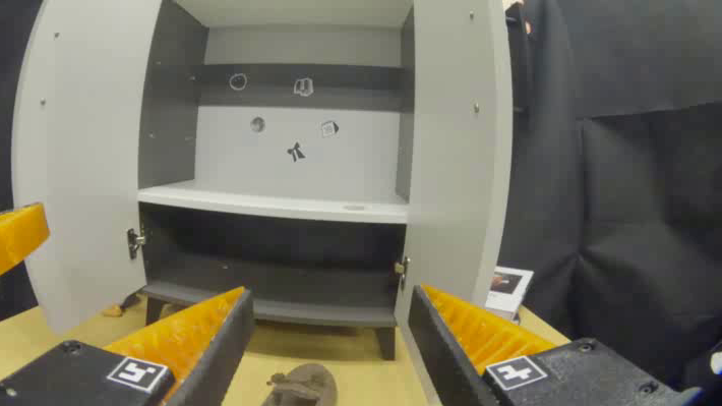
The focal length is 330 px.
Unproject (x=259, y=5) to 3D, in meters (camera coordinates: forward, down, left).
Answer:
(0.536, -0.463, 0.204)

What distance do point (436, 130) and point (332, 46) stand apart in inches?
18.48

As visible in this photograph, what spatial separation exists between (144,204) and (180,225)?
155 millimetres

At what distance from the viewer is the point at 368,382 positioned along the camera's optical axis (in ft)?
1.523

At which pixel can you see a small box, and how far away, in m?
(509, 290), 0.660 m

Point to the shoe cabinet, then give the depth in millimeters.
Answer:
[292,93], 693 millimeters

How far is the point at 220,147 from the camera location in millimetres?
714

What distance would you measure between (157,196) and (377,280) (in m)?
0.446

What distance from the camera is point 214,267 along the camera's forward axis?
2.022 feet

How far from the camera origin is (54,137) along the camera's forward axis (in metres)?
0.250

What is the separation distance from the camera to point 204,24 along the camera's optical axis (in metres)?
0.616

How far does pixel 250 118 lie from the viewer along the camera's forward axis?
2.305 ft

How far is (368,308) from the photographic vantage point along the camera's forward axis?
1.712 feet

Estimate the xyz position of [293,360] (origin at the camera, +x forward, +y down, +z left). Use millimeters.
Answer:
(504, 320, 108)

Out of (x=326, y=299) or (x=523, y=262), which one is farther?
(x=523, y=262)

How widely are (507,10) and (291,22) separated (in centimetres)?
81.9

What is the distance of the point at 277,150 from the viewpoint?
0.720 meters

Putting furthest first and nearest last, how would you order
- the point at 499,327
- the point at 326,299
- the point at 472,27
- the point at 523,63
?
the point at 523,63 > the point at 326,299 > the point at 472,27 > the point at 499,327

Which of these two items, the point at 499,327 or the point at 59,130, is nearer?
the point at 499,327
